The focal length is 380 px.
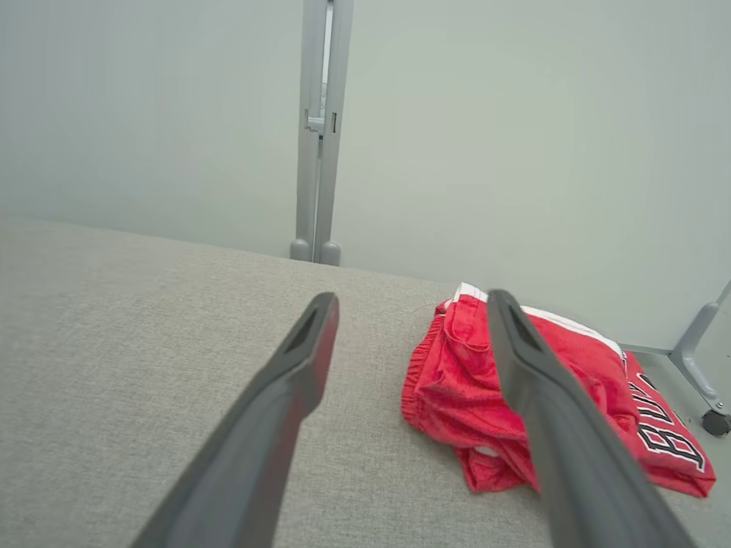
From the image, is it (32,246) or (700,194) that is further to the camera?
(700,194)

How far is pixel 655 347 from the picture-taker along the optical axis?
0.899 m

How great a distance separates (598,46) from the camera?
23.41 inches

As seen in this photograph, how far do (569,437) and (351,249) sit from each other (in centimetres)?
74.4

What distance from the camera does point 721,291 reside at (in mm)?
813

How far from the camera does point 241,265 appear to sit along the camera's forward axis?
1.409 feet

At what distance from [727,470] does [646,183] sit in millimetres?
634

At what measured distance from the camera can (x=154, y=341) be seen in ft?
1.007

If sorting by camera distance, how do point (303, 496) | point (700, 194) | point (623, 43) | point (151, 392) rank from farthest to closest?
point (700, 194) > point (623, 43) > point (151, 392) > point (303, 496)

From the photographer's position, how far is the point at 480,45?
0.606m

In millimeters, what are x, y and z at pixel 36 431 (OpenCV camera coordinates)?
(-197, 95, 232)

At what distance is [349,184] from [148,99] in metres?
0.374

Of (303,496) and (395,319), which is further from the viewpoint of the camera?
(395,319)

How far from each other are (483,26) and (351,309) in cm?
53.2

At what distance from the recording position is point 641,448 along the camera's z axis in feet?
0.812

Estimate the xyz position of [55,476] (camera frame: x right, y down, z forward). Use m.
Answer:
(-0.172, 0.112, 0.213)

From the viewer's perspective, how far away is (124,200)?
765 millimetres

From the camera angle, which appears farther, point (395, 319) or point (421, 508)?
point (395, 319)

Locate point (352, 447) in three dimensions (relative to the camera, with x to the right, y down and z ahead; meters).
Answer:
(-0.008, 0.116, 0.251)

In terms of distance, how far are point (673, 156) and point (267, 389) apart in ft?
2.948

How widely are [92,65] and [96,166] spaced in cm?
17.8

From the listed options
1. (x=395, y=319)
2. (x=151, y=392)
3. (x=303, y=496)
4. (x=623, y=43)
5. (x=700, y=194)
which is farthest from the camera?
(x=700, y=194)

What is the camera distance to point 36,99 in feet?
2.197
